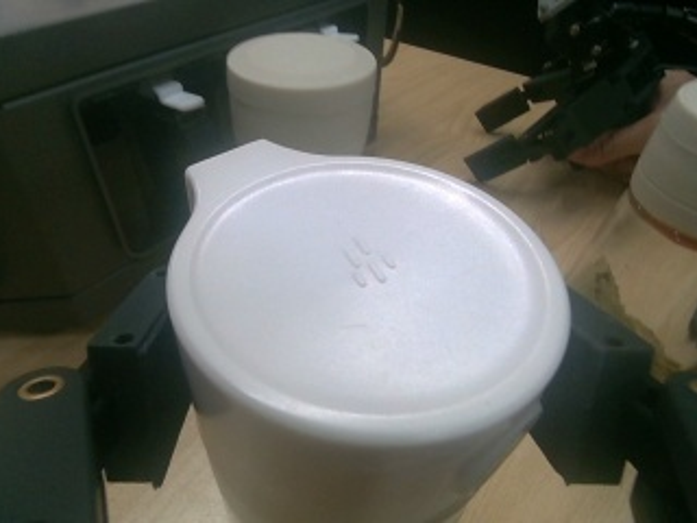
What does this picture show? A robot gripper's dark jaws are on either side of a white lidded container on a wooden table, with other pale containers, a dark box-like object and another black robotic gripper behind it.
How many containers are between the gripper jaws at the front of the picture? There is one container between the jaws.
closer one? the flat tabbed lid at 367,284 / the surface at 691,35 the flat tabbed lid at 367,284
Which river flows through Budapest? The Danube
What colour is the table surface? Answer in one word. Brown
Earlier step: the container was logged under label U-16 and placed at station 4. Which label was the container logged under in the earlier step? The container was logged under label U-16.
